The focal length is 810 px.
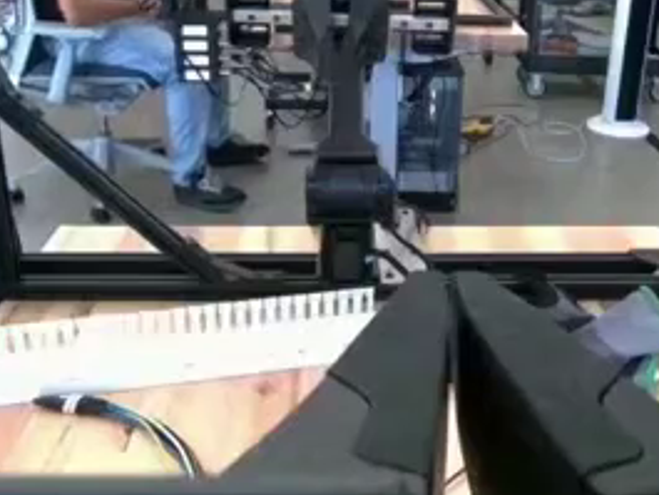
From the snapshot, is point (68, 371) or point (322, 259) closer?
point (68, 371)

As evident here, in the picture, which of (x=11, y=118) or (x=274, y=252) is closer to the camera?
(x=11, y=118)

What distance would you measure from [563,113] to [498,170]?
2.924 ft

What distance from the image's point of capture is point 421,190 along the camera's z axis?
2795mm

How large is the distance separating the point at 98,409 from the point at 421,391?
654 millimetres

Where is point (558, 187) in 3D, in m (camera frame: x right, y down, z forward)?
(0.892, -0.234, 3.082)

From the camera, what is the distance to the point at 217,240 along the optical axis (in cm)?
98.4

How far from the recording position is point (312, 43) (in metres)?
0.595

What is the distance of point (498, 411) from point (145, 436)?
62.2cm

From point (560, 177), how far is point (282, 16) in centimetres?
270.0

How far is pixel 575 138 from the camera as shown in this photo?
3.579 metres

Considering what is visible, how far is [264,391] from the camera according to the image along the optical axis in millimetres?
717

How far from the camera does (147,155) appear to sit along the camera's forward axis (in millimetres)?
3142

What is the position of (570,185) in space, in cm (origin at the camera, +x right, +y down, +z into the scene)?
(94.9, -24.5, 310.7)

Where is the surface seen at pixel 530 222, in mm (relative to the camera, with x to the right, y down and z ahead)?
(713, -90, 2812)

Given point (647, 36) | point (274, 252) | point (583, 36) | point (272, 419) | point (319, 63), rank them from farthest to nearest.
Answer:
point (583, 36) → point (647, 36) → point (274, 252) → point (272, 419) → point (319, 63)

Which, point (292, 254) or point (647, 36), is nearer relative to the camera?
point (292, 254)

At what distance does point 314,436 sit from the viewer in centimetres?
6.5

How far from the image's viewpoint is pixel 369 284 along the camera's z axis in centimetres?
81.1

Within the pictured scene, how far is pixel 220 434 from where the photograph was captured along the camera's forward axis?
66.7 centimetres

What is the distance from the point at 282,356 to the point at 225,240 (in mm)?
277

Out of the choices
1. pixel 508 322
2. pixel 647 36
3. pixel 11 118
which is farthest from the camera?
pixel 647 36

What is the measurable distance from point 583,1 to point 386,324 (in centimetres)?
420.1
